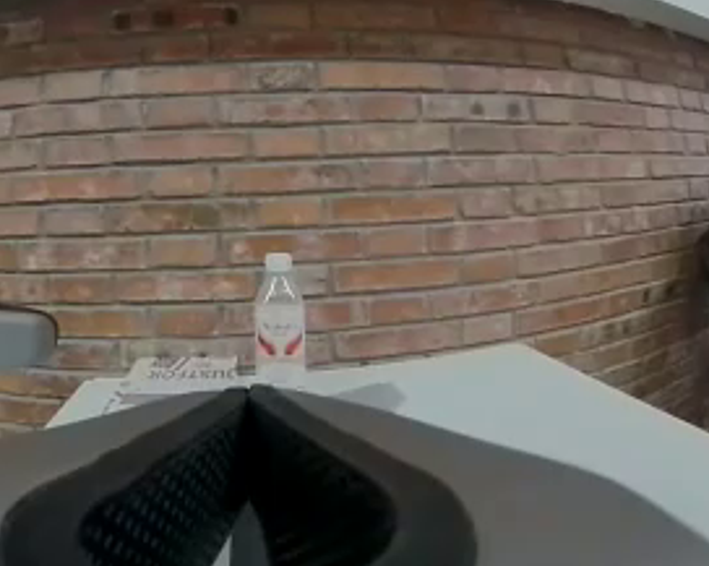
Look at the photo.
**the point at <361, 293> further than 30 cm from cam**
Yes

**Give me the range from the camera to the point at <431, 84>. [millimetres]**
Approximately 675 mm

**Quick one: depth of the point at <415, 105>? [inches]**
Approximately 26.5 in

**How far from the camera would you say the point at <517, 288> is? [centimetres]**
Approximately 80.2 cm

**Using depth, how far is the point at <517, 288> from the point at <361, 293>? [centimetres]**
Approximately 32.6 cm

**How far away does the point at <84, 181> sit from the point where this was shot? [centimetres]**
Approximately 53.2 cm

